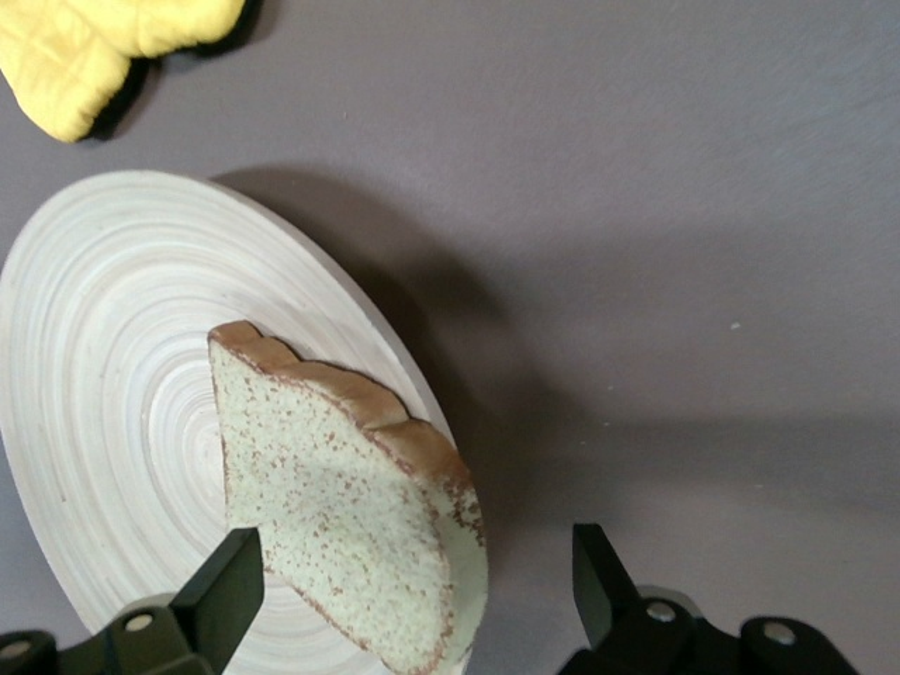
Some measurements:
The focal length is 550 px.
How far must the end effector move forward until its tips are level with the bread at x=357, y=495? Reply in plain English.
About 3.3 cm.
Compute the x-y correction (gripper frame, no approach) needed to point the gripper at the pale wooden plate at x=132, y=260. Reply in plain English.
Jog 13.7 cm to the left and 8.6 cm up.
In order to align with the bread at x=357, y=495, should the arm translate left or right? Reply in plain English.
Left, I think.
How far past the fingertips, in the pointing direction, is the pale wooden plate at x=132, y=260? Reply in plain English.
9.9 cm ahead.
